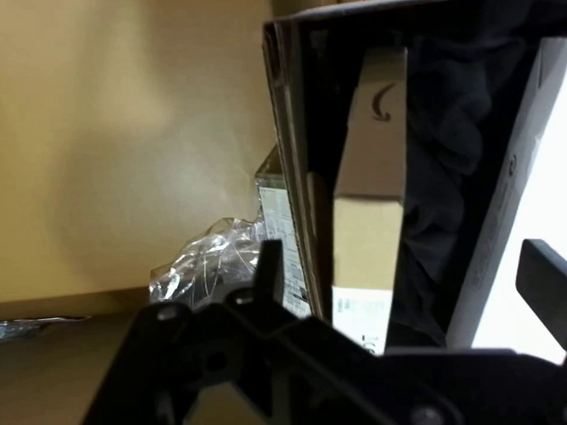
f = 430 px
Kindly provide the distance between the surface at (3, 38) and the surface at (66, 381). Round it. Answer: 36 cm.
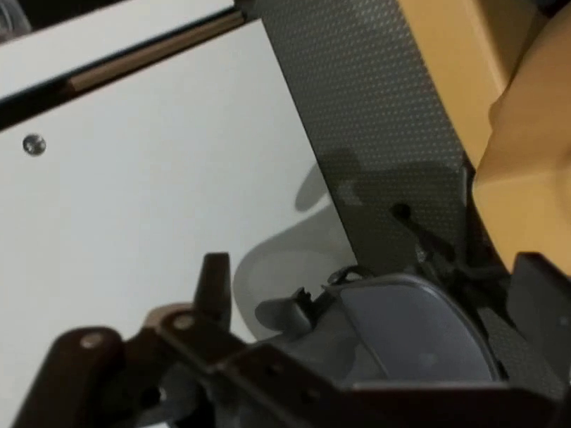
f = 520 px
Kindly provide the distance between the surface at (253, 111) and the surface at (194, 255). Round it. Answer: 59 cm.
